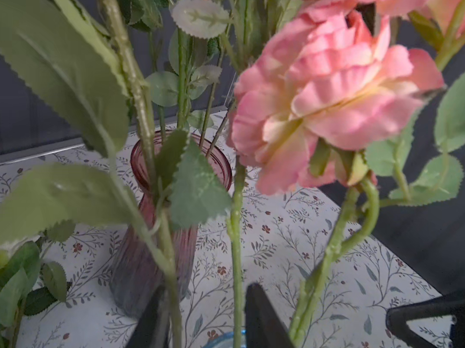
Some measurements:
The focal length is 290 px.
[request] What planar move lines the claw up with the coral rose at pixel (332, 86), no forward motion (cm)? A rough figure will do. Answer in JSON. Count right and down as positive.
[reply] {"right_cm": 4, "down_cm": -6}
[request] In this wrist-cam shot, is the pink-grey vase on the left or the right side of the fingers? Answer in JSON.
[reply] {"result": "left"}
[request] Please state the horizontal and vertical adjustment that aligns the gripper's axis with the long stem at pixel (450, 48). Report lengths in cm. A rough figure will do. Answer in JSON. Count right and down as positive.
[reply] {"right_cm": 9, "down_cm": -7}
